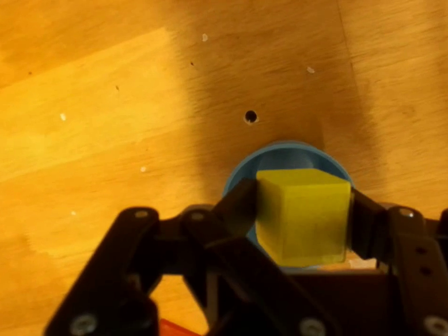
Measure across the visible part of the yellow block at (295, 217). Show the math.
Actual size ≈ 4.0 cm
Opposite edges: (257, 217), (347, 218)
Size in the image = sqrt((347 - 257)^2 + (218 - 217)^2) = 90 px
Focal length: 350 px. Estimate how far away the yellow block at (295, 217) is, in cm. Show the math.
Distance = focal length * actual size / size in the image = 350 * 4.0 / 90 = 15.6 cm
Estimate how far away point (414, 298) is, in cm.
7.7
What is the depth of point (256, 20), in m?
0.259
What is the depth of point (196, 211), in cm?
12.3
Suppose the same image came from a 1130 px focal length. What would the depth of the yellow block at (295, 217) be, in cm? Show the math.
Distance = focal length * actual size / size in the image = 1130 * 4.0 / 90 = 50.2 cm
